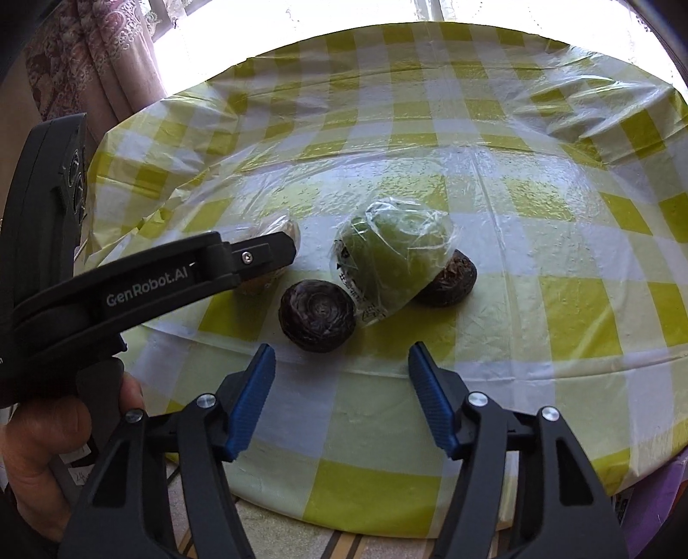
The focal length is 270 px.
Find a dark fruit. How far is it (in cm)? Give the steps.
Position in the image: (316, 311)
Edge pixels: (278, 316), (354, 316)
Apparent size = 354 - 278 = 76 px
Actual size ~ 3.8 cm
Depth = focal length * actual size / apparent size = 270 * 3.8 / 76 = 13.5 cm
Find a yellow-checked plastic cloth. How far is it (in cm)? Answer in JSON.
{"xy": [553, 150], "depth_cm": 20.8}
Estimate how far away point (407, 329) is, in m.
0.135
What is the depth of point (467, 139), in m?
0.246
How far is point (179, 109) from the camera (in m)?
0.362
